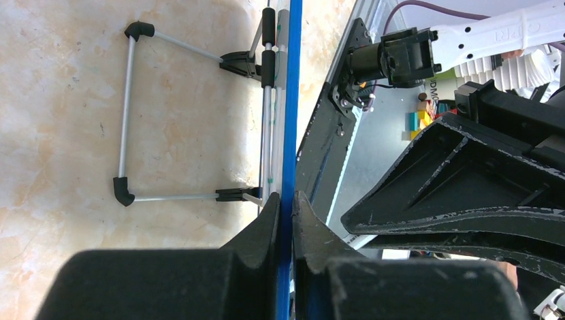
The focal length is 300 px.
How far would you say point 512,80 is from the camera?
0.558 meters

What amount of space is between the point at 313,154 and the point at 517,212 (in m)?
0.352

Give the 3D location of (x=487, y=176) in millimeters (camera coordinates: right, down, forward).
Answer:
(102, 8, 144)

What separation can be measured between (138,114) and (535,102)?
276 millimetres

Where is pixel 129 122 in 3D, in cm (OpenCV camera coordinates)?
(-13.2, -3.3, 25.6)

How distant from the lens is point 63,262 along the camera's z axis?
33mm

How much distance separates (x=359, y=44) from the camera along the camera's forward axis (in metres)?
0.559

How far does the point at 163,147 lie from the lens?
0.279 meters

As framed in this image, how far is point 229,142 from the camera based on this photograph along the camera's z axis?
1.112 feet

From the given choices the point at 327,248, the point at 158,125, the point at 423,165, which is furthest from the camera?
the point at 158,125

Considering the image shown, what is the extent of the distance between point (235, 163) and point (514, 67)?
57.0 centimetres

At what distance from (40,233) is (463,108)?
0.943 ft

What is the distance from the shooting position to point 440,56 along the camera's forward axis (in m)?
0.425

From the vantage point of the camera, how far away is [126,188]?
25.1cm

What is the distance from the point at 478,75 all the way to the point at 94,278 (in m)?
0.751

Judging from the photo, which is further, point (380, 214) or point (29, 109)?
point (29, 109)

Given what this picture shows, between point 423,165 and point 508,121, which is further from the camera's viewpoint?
point 423,165

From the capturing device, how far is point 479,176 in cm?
14.6

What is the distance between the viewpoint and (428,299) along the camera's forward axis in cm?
3.1

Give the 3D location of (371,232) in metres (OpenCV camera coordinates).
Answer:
(0.048, 0.039, 0.159)

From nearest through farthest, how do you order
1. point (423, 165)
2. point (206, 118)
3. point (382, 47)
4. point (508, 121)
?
point (508, 121), point (423, 165), point (206, 118), point (382, 47)

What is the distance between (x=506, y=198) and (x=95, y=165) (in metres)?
0.274

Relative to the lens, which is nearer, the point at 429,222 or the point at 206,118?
the point at 429,222
